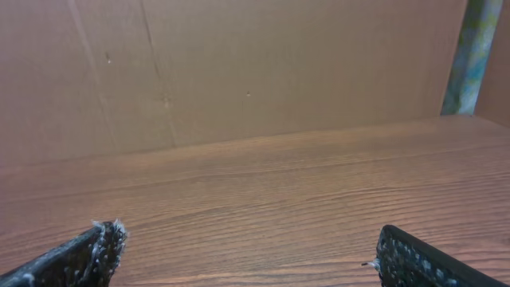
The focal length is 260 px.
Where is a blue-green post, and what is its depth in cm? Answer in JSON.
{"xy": [472, 48], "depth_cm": 59.7}
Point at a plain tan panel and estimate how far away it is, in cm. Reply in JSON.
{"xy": [238, 64], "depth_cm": 57.3}
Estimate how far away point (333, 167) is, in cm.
48.1
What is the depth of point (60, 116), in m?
0.602
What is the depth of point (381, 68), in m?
0.592
